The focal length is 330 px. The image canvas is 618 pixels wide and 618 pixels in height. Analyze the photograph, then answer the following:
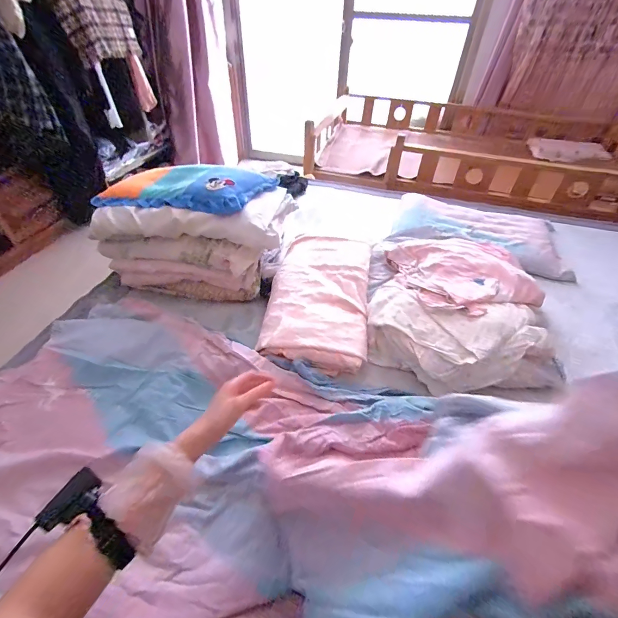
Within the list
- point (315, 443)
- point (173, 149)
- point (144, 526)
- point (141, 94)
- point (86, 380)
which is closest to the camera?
point (144, 526)

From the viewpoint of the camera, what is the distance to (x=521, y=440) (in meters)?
0.350

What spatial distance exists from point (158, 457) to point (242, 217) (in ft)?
2.100

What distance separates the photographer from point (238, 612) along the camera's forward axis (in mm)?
532

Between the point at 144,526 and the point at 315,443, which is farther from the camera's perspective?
the point at 315,443

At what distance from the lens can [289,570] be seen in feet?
1.832

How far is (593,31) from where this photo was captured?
5.995ft

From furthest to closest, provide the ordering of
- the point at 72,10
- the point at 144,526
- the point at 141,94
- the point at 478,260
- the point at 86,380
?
the point at 141,94 > the point at 72,10 > the point at 478,260 > the point at 86,380 > the point at 144,526

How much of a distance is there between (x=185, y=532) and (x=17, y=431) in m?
0.461

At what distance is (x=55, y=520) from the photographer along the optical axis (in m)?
0.388

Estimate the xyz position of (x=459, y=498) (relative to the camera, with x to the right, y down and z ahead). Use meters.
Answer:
(0.169, 0.213, 0.373)

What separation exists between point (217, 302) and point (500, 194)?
1546mm

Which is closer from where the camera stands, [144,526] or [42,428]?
[144,526]

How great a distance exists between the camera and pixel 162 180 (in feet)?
3.406

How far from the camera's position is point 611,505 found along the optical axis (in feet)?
0.962

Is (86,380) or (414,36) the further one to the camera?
(414,36)

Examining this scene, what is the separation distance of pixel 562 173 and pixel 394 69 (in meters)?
1.410

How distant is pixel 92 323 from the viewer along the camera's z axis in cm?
92.9

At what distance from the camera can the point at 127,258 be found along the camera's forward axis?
0.993m

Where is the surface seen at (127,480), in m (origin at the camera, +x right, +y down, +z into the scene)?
(-0.228, 0.215, 0.417)

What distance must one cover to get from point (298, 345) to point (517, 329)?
54.8 cm

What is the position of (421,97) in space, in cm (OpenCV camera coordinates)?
(79.8, -150.5, 235.4)

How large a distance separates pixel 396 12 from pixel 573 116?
129.9 cm
